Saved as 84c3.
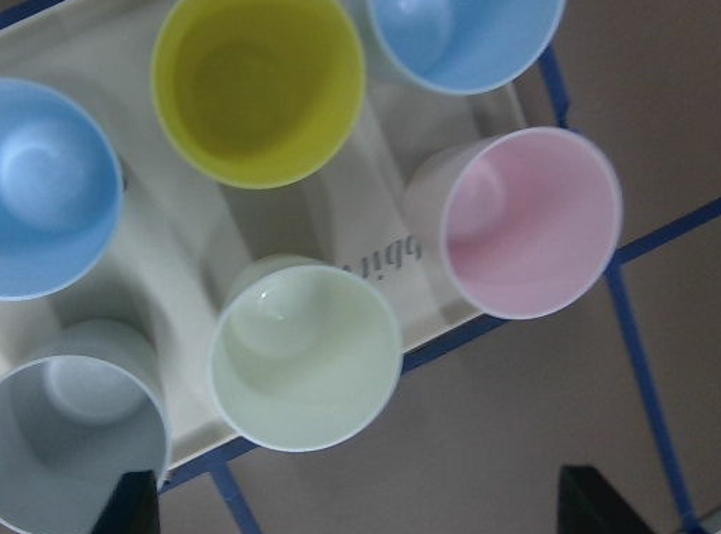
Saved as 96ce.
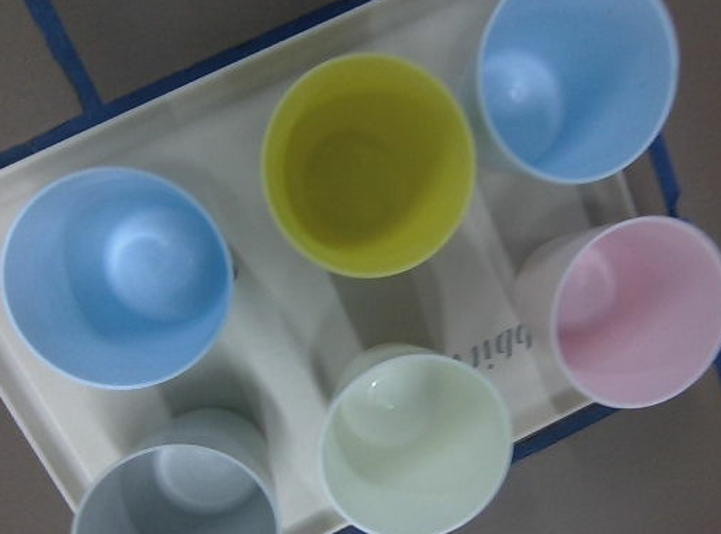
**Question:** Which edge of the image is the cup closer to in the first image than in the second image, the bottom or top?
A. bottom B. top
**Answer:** B

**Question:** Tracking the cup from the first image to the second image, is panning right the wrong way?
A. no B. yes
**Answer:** A

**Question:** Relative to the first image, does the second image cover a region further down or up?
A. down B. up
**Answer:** B

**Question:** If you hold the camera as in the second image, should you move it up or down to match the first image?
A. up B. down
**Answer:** B

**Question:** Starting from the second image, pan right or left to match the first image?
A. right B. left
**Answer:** A

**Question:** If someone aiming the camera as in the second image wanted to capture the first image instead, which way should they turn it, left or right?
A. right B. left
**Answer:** A

